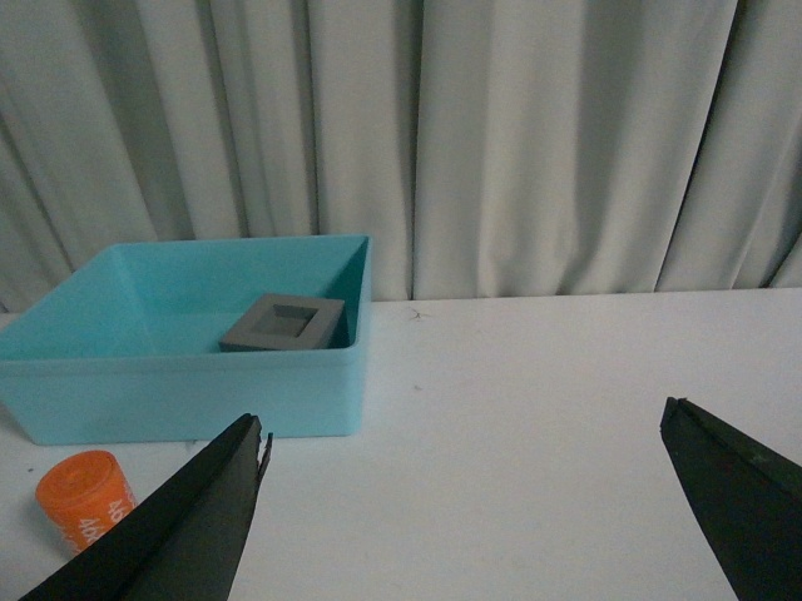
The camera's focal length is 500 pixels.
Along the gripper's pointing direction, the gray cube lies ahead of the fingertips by 34 centimeters.
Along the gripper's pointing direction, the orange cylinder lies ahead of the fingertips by 13 centimeters.
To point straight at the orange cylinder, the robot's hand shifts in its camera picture down.
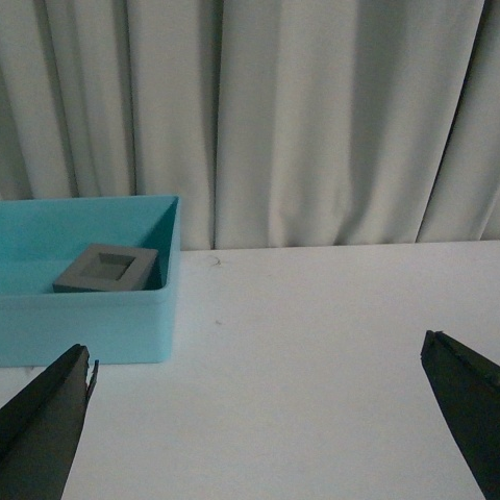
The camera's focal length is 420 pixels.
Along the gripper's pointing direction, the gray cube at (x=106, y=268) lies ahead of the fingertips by 34 centimeters.
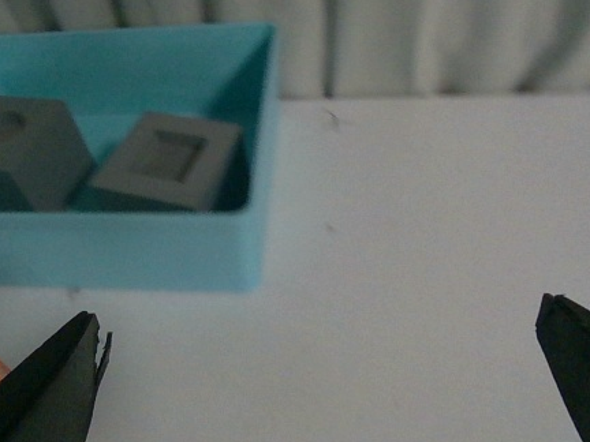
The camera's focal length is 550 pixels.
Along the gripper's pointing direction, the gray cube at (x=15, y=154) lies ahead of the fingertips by 31 centimeters.
